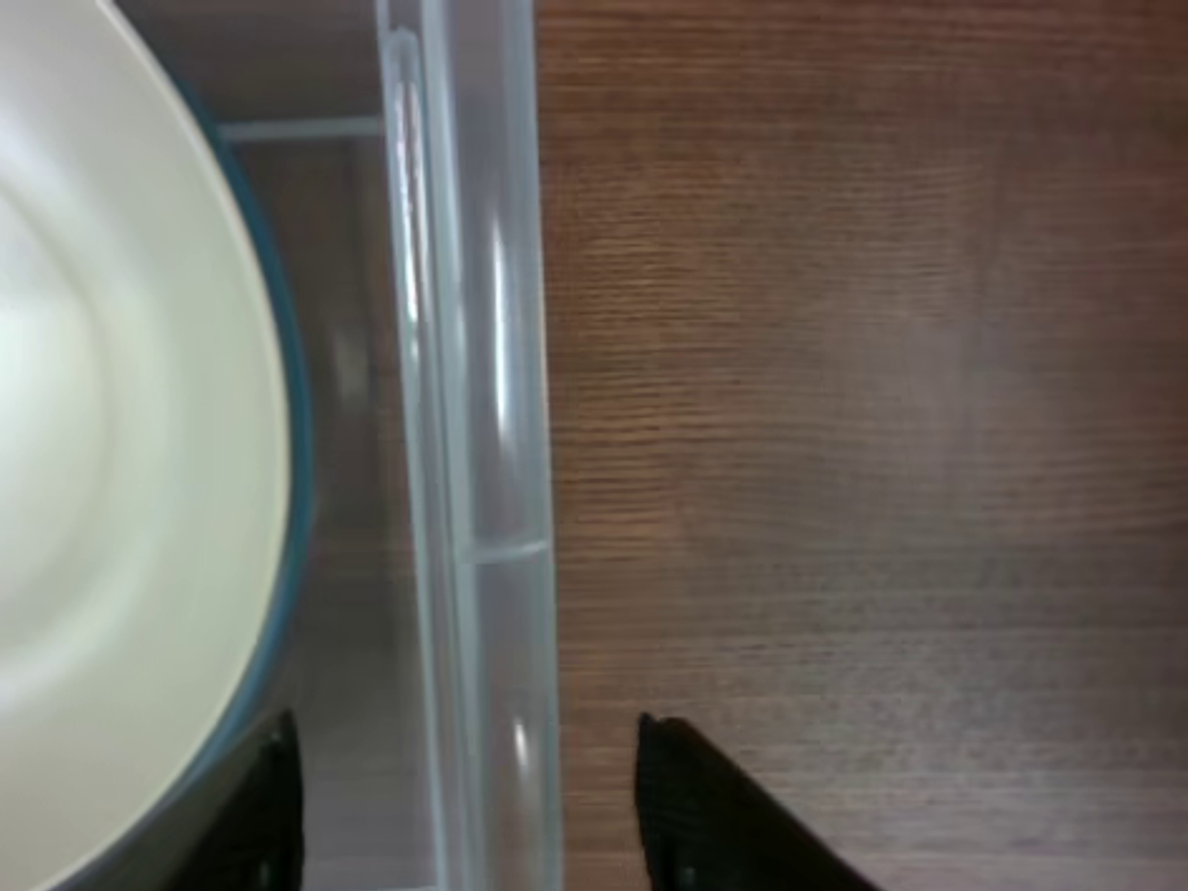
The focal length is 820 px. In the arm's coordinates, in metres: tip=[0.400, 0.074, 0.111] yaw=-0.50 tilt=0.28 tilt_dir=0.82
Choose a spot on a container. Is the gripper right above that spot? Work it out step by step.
Container: pixel (366, 99)
Spot straight below the gripper: (460, 510)
Error right in the picture: about -0.022 m
Error up in the picture: about 0.102 m
Picture right, in the arm's axes = (cos(yaw), sin(yaw)) = (cos(-0.50), sin(-0.50)) = (0.878, -0.479)
Picture up, in the arm's axes = (-sin(yaw), cos(yaw)) = (0.479, 0.878)
Move = error right * picture right + error up * picture up = -0.022 * (0.878, -0.479) + 0.102 * (0.479, 0.878) = (0.030, 0.100) m
Target = tip + move = (0.400, 0.074) + (0.030, 0.100) = (0.430, 0.174) m
Distance to move = sqrt(0.030^2 + 0.100^2) = 0.104 m
Lined up (within 0.02 m)? 0.104 >= 0.02, so no
